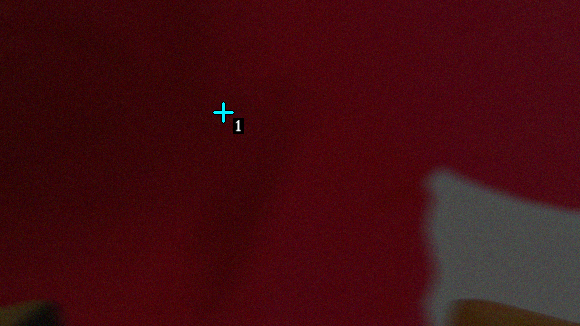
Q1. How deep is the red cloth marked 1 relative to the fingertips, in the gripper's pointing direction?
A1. Approx. 3.1 in.

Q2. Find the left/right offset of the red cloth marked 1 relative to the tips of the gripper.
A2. 0.4 in left.

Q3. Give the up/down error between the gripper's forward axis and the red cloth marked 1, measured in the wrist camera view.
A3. 0.7 in up.

